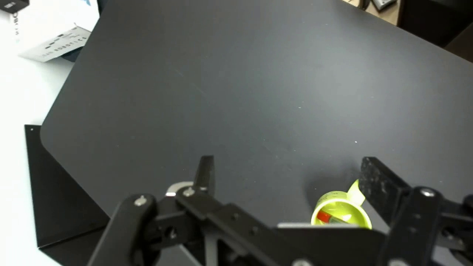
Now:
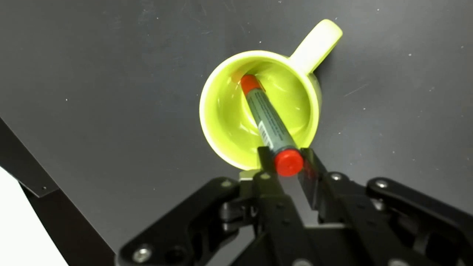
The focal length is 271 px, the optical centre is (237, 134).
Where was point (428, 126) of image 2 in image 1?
hidden
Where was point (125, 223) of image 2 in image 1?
out of view
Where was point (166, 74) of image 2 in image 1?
[263, 210]
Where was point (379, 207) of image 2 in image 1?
on the gripper
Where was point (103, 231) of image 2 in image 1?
out of view
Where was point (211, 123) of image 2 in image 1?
hidden
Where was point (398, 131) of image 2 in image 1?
hidden
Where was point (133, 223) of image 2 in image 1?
out of view
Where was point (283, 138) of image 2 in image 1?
hidden
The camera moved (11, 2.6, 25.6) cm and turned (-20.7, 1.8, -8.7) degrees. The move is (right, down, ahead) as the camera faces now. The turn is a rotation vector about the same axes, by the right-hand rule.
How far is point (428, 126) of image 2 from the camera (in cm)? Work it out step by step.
Same point in image 1: hidden, so can't triangulate
Depth ≈ 24.3 cm
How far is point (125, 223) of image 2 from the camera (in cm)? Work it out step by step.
Same point in image 1: out of view, so can't triangulate
Depth ≈ 39.9 cm
